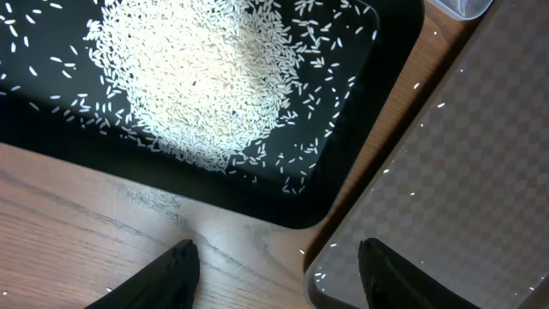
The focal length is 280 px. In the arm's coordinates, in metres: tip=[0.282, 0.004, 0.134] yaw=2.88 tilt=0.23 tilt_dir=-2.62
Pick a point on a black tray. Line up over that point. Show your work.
Black tray: pixel (39, 131)
Where the gripper would land: (247, 145)
Offset right in the image ~ -0.148 m
Offset up in the image ~ 0.017 m
Image right, in the arm's axes = (cos(yaw), sin(yaw)) = (cos(2.88), sin(2.88)) = (-0.966, 0.259)
Image up, in the arm's axes = (-sin(yaw), cos(yaw)) = (-0.259, -0.966)
Move = offset right * image right + offset up * image up = -0.148 * (-0.966, 0.259) + 0.017 * (-0.259, -0.966) = (0.139, -0.055) m
New position = tip + move = (0.282, 0.004) + (0.139, -0.055) = (0.421, -0.051) m
Length of the move = sqrt(0.139**2 + (-0.055)**2) = 0.149 m
Lined up before the move (within 0.02 m)? 0.149 >= 0.02, so no
